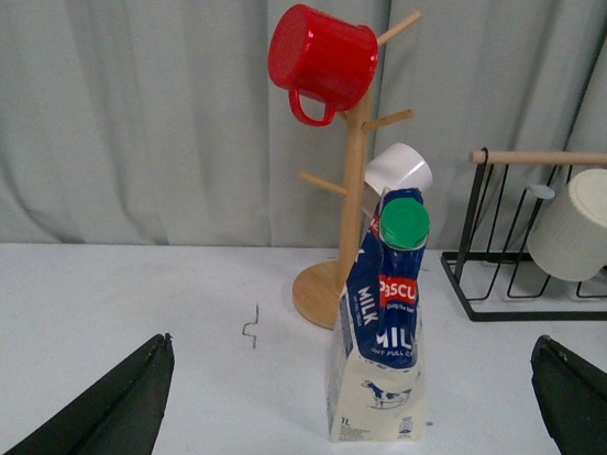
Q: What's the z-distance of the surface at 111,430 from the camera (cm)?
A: 7.3 centimeters
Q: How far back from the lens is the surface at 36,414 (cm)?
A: 37.7 centimeters
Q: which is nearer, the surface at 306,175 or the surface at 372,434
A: The surface at 372,434
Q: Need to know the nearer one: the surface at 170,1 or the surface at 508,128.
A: The surface at 170,1
